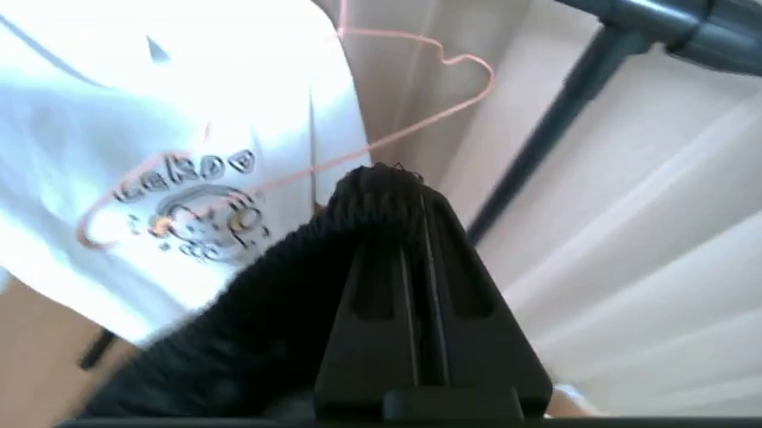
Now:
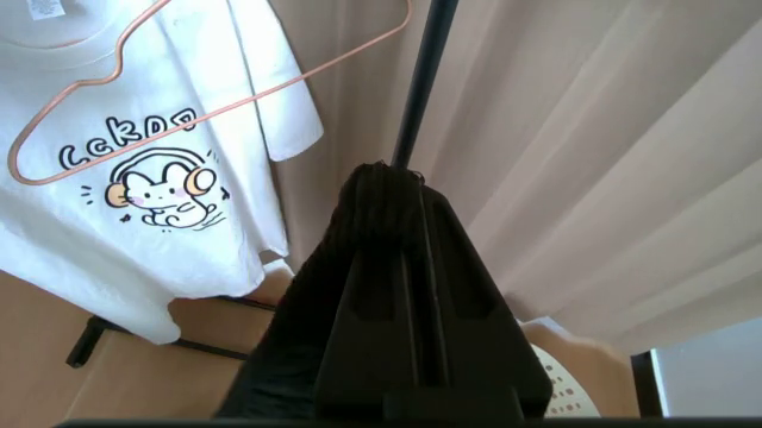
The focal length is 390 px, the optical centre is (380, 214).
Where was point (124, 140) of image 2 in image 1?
[179, 177]
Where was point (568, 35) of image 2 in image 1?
[657, 126]
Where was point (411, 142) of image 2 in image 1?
[484, 230]
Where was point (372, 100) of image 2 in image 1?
[430, 157]
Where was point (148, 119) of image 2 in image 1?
[205, 158]
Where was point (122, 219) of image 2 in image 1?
[161, 248]
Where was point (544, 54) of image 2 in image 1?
[626, 140]
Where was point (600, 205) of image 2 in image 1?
[656, 292]
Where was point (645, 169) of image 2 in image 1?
[715, 267]
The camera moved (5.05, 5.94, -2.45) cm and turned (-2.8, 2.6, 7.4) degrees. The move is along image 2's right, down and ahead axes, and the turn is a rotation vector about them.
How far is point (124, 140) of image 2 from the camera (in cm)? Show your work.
In image 1: (179, 177)
Lens distortion: small
Without the rotation = (179, 177) rotated by (2.8, -2.6, -7.4) degrees = (151, 185)
Shift in y = 185 − 140 = 45 px
Pixels from centre = 185 − 214 = -29 px
Depth = (focal length × move down − pixels from centre × move ahead) ÷ shift = (390 × 5.94 − (-29) × (-2.45)) ÷ 45 = (2316.6 − 71.05) ÷ 45 = 2245.55 ÷ 45 = 49.9 cm
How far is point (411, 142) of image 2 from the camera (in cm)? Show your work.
In image 1: (484, 230)
Lens distortion: small
Without the rotation = (484, 230) rotated by (2.8, -2.6, -7.4) degrees = (465, 199)
Shift in y = 199 − 142 = 57 px
Pixels from centre = 199 − 214 = -15 px
Depth = (focal length × move down − pixels from centre × move ahead) ÷ shift = (390 × 5.94 − (-15) × (-2.45)) ÷ 57 = (2316.6 − 36.75) ÷ 57 = 2279.85 ÷ 57 = 40.0 cm
